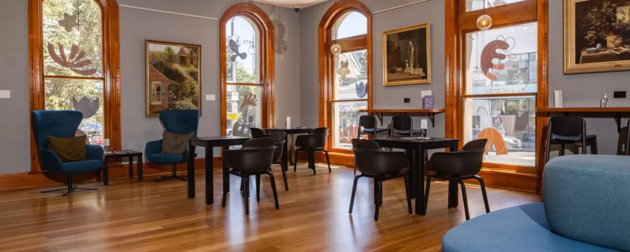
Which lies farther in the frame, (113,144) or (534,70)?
(113,144)

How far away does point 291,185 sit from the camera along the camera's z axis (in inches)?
256

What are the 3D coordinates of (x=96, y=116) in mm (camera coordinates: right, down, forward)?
(-3374, -142, 7324)

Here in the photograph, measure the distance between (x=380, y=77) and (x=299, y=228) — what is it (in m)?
4.53

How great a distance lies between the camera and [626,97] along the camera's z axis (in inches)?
210

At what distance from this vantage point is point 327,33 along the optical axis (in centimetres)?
926

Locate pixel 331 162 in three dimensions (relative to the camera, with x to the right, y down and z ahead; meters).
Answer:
(0.32, 0.70, 9.08)

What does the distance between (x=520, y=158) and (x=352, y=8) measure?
404 cm

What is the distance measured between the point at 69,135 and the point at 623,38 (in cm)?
703

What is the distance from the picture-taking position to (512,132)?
257 inches

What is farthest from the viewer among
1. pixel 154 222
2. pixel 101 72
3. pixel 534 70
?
pixel 101 72

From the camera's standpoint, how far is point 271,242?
12.2 ft

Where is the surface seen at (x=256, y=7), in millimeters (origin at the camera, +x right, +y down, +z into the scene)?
(-1118, -2272, 9047)

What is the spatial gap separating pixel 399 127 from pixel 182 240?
4385 mm

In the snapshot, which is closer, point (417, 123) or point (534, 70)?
point (534, 70)

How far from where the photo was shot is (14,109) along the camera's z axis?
6.55 metres

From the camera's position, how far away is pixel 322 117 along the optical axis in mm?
9297

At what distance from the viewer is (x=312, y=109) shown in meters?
9.54

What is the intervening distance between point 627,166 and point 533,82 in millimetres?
5246

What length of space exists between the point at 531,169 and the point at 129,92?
6044 mm

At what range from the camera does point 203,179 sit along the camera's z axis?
724cm

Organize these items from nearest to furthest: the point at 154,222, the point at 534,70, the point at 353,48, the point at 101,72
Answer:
the point at 154,222 → the point at 534,70 → the point at 101,72 → the point at 353,48
